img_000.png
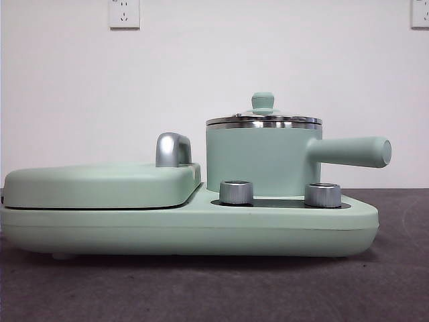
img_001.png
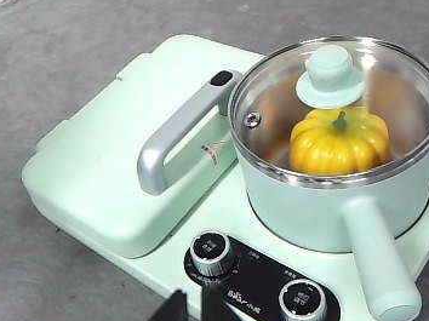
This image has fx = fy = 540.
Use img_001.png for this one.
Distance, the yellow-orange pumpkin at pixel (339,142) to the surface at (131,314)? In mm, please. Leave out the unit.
239

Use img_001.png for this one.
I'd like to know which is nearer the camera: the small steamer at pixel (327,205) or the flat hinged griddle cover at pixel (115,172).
small steamer

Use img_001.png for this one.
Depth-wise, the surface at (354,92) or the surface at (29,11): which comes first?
surface at (354,92)

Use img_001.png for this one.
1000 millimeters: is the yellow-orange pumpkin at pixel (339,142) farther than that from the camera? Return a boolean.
false

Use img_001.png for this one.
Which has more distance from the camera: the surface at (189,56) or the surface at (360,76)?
surface at (189,56)

